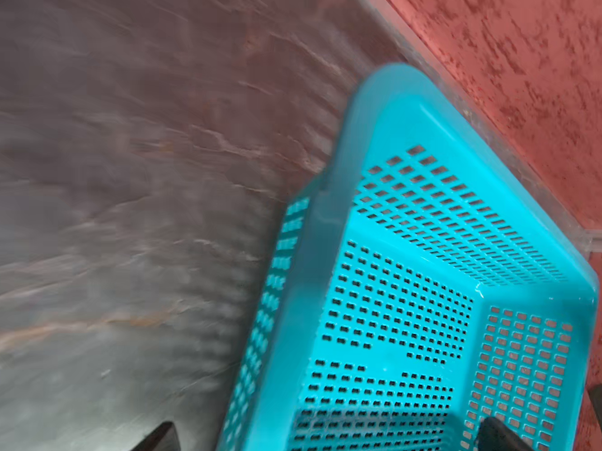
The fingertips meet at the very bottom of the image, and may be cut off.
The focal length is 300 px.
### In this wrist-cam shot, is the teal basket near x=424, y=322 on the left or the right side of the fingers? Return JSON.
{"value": "right"}

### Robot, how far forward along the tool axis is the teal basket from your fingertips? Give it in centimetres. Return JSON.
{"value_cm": 18.5}

